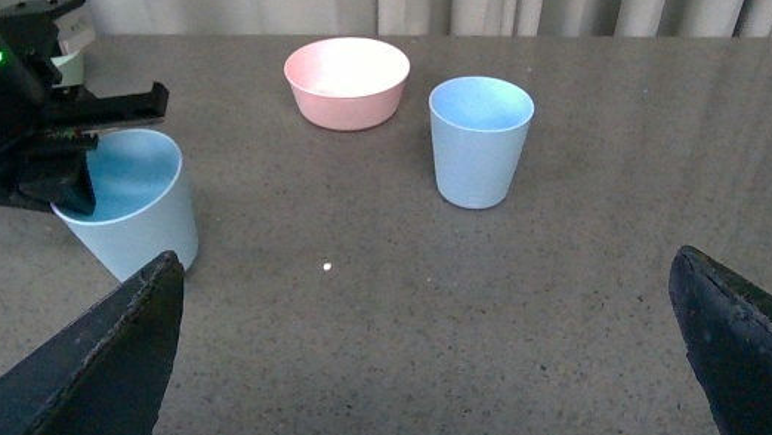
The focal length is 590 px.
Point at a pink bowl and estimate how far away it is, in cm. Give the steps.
Pixel: (348, 80)
Opposite edges: (290, 83), (404, 83)
Apparent size = 404 − 290 = 114 px
True size ≈ 11.3 cm
Depth = focal length × true size / apparent size = 590 × 11.3 / 114 = 58.5 cm
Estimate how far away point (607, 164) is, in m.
0.514
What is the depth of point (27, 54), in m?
0.311
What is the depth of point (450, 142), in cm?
42.7
